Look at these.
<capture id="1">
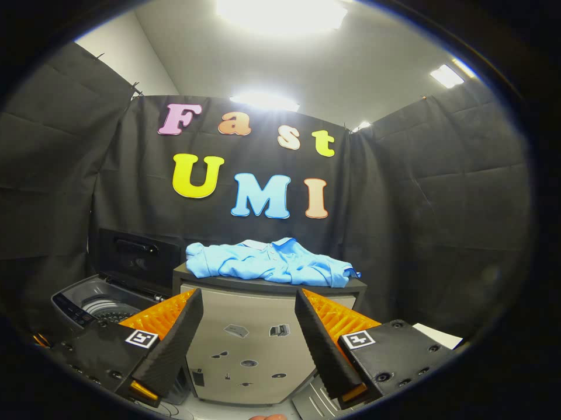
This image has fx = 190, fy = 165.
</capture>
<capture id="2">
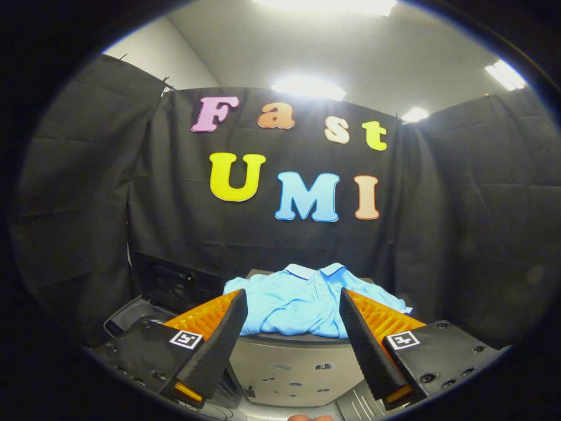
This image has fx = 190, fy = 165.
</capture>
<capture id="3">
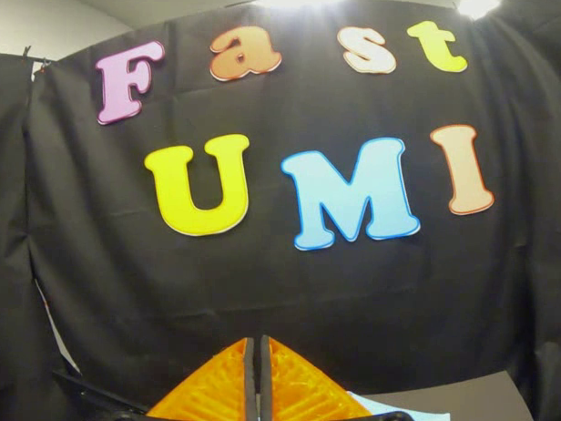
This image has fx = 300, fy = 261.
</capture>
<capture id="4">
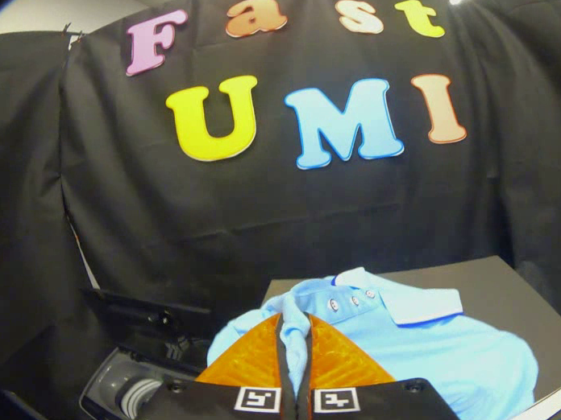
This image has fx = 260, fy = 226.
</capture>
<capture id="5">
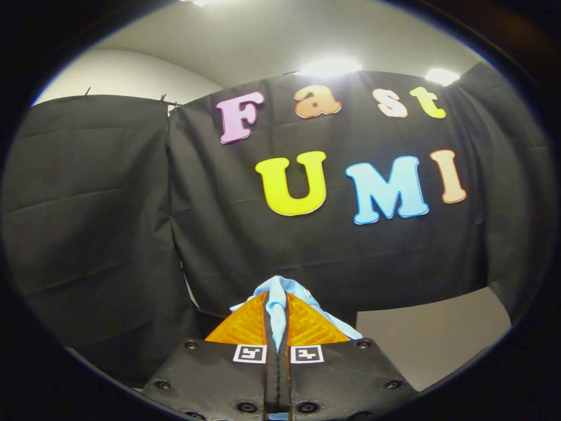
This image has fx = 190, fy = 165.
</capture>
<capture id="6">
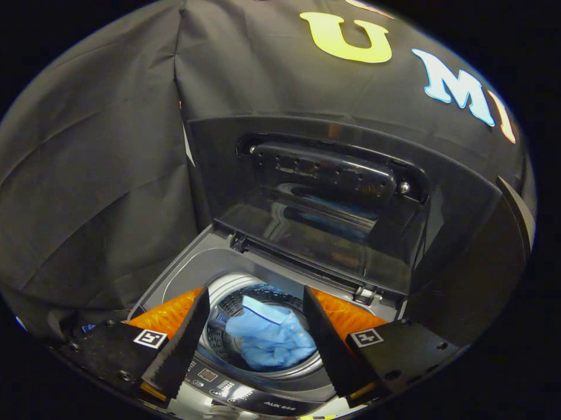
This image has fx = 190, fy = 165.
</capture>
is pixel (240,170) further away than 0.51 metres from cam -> no
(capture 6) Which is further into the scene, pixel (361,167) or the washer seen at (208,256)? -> the washer seen at (208,256)
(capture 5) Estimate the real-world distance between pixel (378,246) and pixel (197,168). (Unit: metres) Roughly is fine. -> 1.0 metres
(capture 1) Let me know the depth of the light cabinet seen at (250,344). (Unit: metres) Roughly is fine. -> 0.3 metres
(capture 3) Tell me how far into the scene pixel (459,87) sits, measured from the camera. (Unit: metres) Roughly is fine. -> 0.8 metres
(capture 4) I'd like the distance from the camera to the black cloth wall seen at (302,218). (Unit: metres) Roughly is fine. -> 0.9 metres
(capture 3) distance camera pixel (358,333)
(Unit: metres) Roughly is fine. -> 0.8 metres
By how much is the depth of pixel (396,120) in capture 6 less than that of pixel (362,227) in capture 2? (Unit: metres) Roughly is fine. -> 0.6 metres
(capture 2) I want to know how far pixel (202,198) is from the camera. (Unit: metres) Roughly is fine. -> 1.0 metres
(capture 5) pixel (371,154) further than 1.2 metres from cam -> no
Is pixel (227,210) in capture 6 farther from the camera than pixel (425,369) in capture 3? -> no
